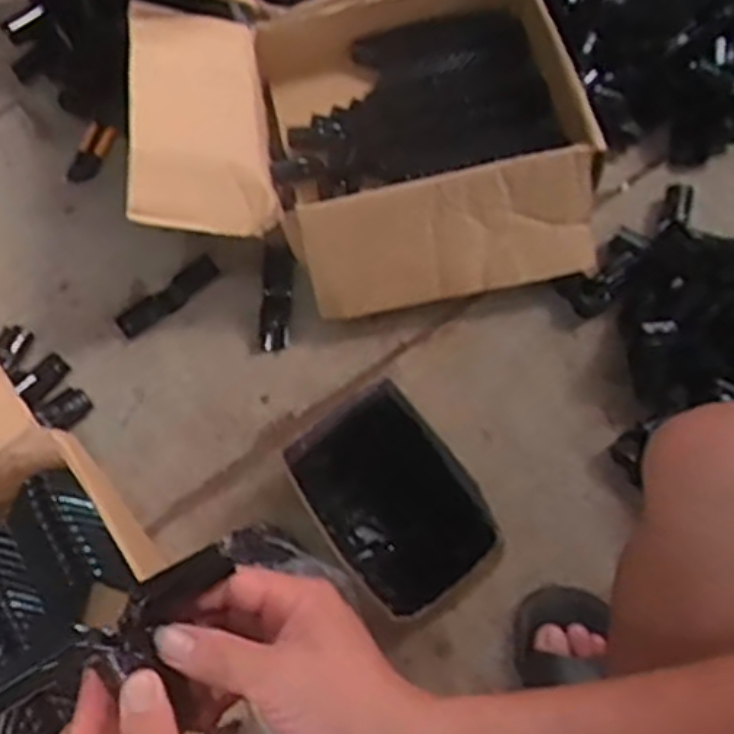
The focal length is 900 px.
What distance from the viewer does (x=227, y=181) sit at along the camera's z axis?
0.895m

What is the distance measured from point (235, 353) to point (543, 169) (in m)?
0.377

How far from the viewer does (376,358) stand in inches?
38.14

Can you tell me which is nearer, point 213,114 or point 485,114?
point 213,114

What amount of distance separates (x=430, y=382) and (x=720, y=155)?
0.465m

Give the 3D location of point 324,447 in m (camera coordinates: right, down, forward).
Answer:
(-0.043, 0.079, 0.882)

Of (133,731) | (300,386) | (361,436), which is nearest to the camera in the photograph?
(133,731)

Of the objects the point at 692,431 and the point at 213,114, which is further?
the point at 213,114

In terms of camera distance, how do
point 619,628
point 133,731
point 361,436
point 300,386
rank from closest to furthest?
point 133,731, point 619,628, point 361,436, point 300,386

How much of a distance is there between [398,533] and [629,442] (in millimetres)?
258

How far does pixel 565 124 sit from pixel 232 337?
0.430m

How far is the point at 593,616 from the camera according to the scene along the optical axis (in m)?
0.885

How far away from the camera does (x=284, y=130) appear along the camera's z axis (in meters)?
1.011

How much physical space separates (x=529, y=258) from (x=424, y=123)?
0.708 ft

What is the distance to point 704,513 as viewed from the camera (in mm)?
498

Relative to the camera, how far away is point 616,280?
3.205ft

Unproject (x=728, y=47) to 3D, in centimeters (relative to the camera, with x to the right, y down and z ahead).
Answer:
(44.3, -39.3, 111.1)

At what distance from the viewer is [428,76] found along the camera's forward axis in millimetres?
1024

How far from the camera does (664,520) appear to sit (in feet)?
1.646

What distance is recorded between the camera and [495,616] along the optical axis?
0.887m

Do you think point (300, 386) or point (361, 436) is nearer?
point (361, 436)

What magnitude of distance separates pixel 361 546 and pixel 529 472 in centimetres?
19.0

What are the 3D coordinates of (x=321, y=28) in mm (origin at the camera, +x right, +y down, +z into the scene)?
(-52, -382, 991)
